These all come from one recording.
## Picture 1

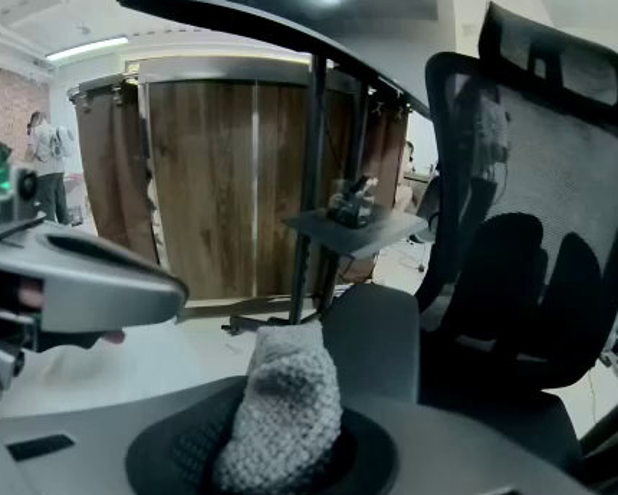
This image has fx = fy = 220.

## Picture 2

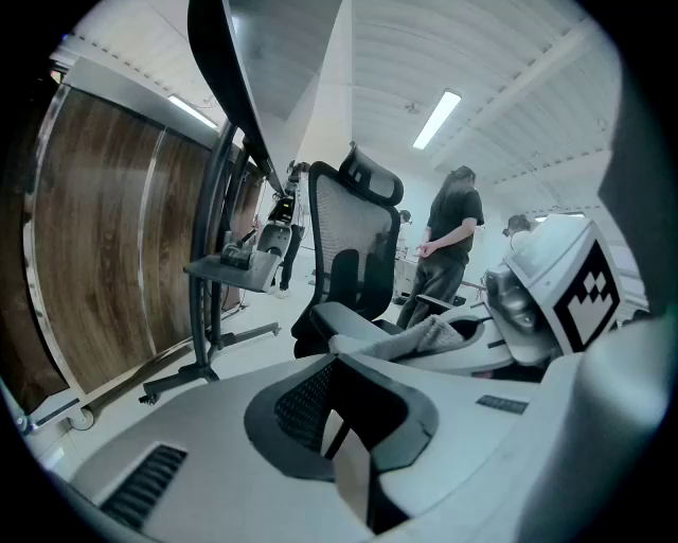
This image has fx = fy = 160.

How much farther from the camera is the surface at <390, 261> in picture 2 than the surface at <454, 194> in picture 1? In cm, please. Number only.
38.0

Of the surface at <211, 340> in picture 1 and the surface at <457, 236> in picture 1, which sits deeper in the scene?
surface at <211, 340> in picture 1

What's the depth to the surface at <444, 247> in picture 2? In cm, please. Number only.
92.0

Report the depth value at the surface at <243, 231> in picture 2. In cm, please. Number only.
92.5

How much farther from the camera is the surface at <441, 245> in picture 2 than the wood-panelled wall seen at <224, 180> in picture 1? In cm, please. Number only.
24.4

